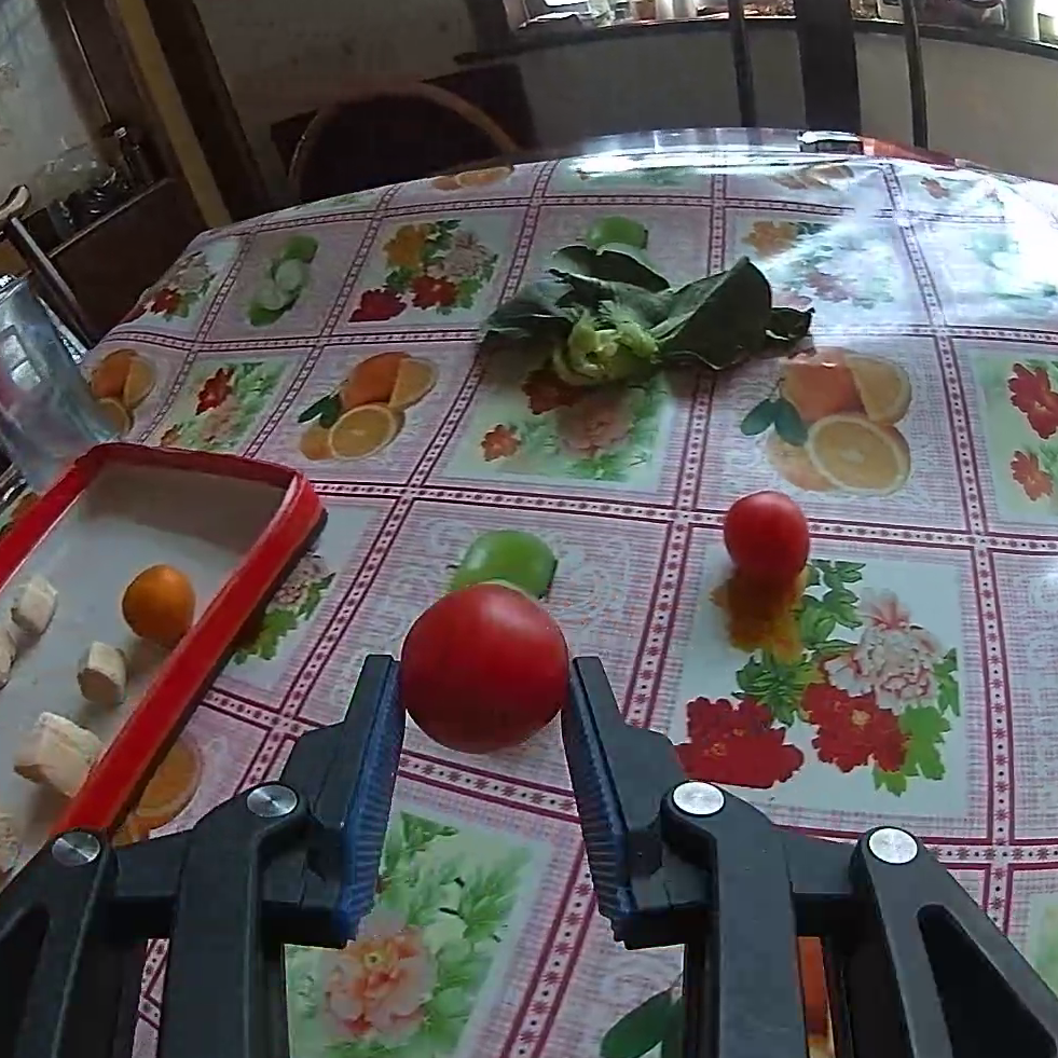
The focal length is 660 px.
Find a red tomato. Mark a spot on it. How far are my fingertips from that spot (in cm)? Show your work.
Where the fingertips would meet: at (483, 686), depth: about 12.9 cm
Red tomato: at (485, 663), depth: about 10.8 cm
Ahead = object depth - fingertip depth = 10.8 - 12.9 = -2.1 cm
Right of the fingertips: about 0.0 cm
Down from the fingertips: about -1.0 cm
Straight-line distance = sqrt(ahead^2 + right^2 + down^2) = sqrt((-2.1)^2 + 0.0^2 + (-1.0)^2) = 2.3 cm
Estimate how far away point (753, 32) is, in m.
1.01
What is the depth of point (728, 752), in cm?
18.3
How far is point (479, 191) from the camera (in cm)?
44.4
